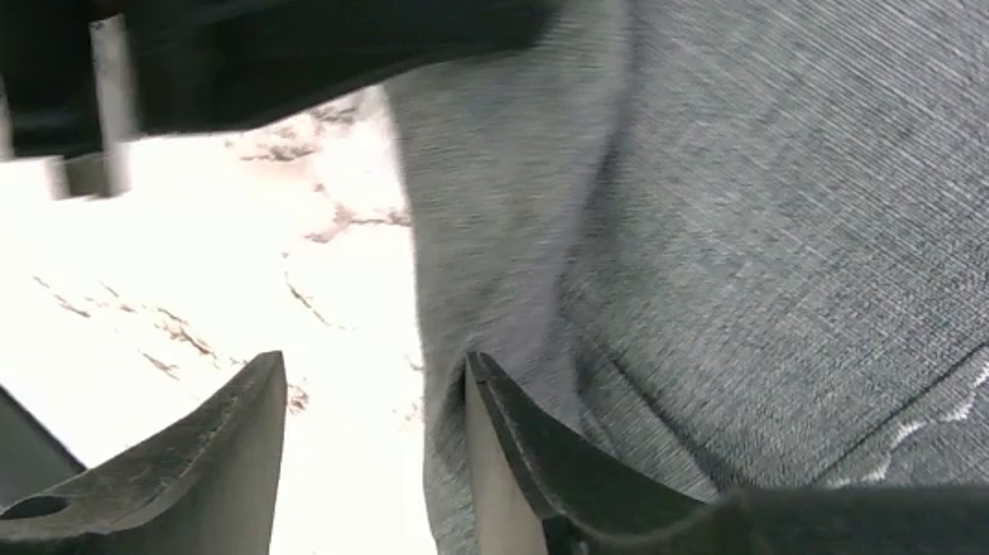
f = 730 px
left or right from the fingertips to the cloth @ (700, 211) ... right
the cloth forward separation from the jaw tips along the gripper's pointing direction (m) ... 0.040
